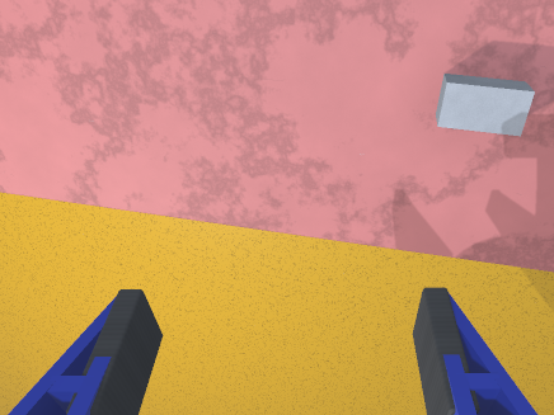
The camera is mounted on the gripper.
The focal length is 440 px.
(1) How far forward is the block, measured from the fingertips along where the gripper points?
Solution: 9 inches
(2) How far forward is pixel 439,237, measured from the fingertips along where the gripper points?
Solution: 9 inches
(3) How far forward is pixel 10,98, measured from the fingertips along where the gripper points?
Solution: 12 inches
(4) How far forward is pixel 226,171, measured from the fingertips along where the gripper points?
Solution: 10 inches
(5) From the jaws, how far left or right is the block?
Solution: 5 inches right
